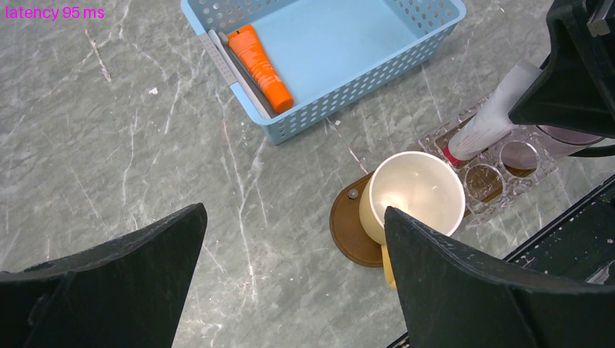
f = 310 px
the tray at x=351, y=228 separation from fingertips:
0.21 m.
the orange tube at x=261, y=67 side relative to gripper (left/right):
Left.
